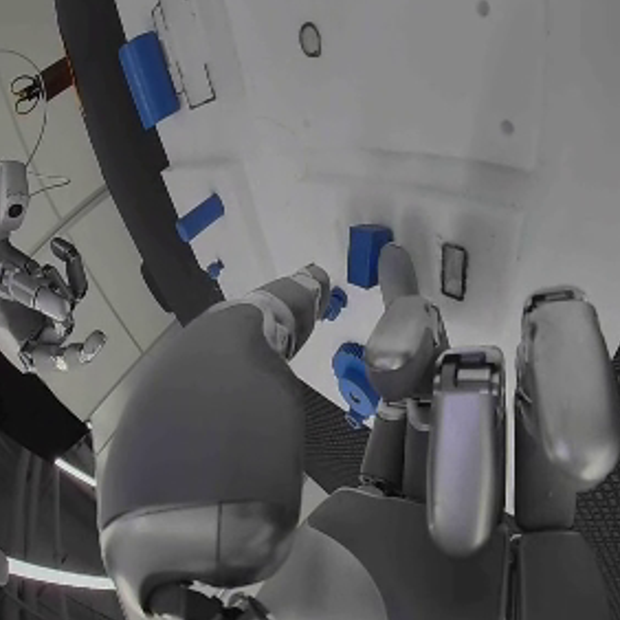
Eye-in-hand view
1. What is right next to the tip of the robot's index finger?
A blue rectangular block.
2. Is the camera more than 40 centimeters away from the blue cylinder @ <146, 82>? Write 1 for yes and 0 for no.
0
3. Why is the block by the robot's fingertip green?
It isn't green; it's blue.
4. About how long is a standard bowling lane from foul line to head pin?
About 18 metres (60 feet).
5. Please estimate how far the blue cylinder @ <146, 82> lies from the point at <168, 130>. Measure in centimetres. A rough figure will do.
Around 8 centimeters
6. What's the camera depth reading for the point at <511, 181>? Measure in centimetres. A rough figure will do.
Around 9 centimeters
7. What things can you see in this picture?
A robot hand, several blue pieces, a pale surface with outlined shapes, and another robotic hand at the left.
8. So which is further, the point at <168, 130> or the point at <489, 130>?
The point at <168, 130>
